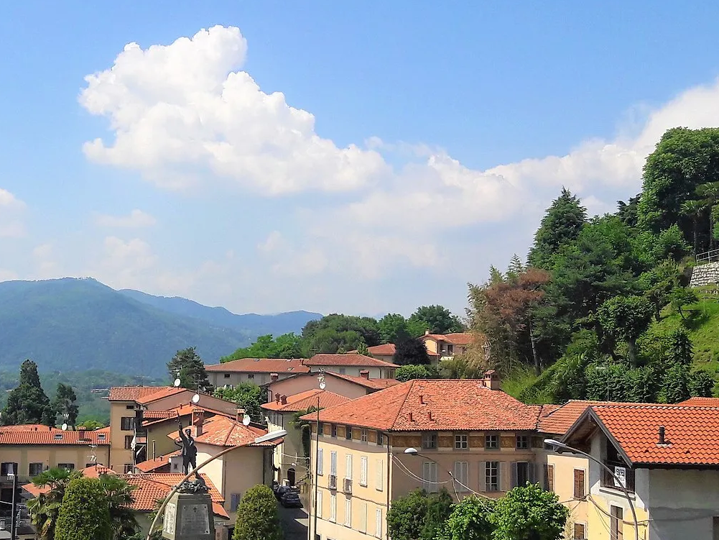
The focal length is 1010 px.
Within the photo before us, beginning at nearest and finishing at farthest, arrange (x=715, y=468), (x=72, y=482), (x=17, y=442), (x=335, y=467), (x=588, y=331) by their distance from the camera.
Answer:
(x=715, y=468), (x=72, y=482), (x=335, y=467), (x=17, y=442), (x=588, y=331)

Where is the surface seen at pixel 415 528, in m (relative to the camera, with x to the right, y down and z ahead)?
(2.51, 11.88, 47.01)

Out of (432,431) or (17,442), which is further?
(17,442)

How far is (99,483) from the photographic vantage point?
43.2m

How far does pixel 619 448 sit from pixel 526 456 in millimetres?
21817

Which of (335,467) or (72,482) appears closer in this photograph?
(72,482)

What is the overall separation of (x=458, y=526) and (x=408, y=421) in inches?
399

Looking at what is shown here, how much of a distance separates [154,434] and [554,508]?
41.4 meters

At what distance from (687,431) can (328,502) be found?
28904 millimetres

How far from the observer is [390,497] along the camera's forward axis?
48811 millimetres

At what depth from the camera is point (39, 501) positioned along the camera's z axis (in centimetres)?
4650

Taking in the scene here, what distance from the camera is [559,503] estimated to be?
3573cm

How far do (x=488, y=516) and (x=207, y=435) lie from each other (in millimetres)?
26041

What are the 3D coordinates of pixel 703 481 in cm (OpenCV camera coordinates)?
(940, 583, 2910)

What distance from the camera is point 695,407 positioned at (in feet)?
104

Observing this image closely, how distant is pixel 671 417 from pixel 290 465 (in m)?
46.5

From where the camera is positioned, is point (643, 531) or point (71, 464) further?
point (71, 464)

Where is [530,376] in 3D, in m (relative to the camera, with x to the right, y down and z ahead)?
(12.64, 7.98, 77.63)

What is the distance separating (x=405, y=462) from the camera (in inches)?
1931

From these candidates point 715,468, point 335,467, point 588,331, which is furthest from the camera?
point 588,331

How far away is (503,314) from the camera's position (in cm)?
8152

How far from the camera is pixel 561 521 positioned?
116ft

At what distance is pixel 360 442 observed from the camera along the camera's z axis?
5247 cm
